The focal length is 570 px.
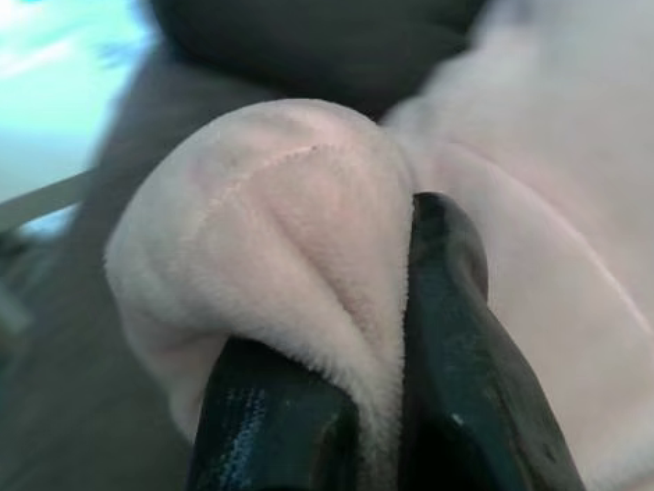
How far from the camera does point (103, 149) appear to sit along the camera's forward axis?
45.1 centimetres

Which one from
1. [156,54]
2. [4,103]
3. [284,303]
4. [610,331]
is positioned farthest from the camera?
[4,103]

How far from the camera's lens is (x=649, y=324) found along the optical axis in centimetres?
9.2

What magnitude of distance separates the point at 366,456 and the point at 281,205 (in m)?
0.028

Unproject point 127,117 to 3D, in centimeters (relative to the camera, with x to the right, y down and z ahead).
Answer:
(-17.0, -10.9, 46.6)

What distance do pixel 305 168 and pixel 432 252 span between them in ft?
0.068

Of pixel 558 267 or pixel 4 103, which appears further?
pixel 4 103

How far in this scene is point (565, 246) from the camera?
98 millimetres

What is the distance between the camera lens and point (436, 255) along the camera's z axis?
7.2 centimetres

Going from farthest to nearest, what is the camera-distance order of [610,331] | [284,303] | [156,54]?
[156,54]
[610,331]
[284,303]

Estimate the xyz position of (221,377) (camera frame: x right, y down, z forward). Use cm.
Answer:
(-1.1, 1.4, 5.9)

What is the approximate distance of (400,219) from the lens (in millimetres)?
71

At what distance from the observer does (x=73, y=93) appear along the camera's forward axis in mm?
829

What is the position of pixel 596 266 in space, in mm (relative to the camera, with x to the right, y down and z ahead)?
(45, 3, 96)

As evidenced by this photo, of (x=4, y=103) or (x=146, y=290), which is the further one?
(x=4, y=103)

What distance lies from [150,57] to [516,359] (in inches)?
20.76

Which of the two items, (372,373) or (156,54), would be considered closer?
(372,373)

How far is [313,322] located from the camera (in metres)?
0.058

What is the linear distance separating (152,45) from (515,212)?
19.16 inches

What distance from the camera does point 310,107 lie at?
0.249ft

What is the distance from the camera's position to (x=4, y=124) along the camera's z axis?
807 mm
